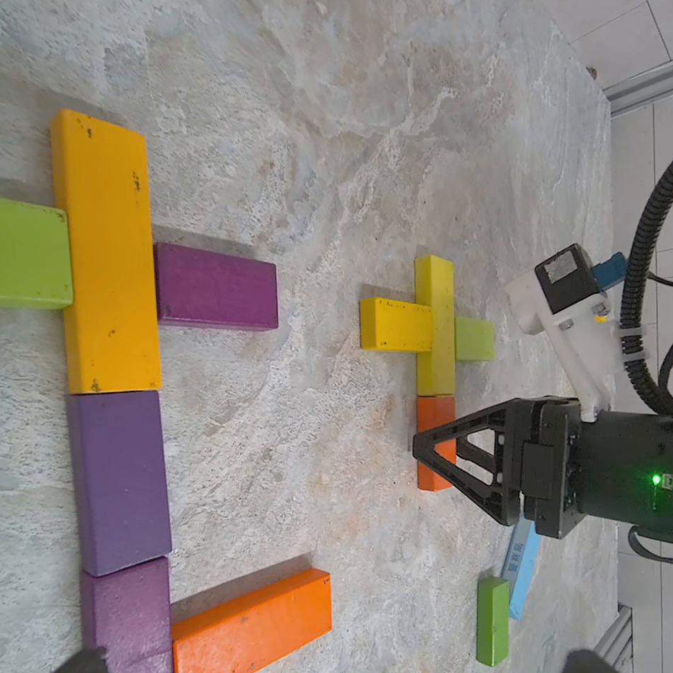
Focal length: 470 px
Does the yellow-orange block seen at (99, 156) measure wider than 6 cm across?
no
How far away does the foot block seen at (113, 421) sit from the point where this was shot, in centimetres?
16.8 cm
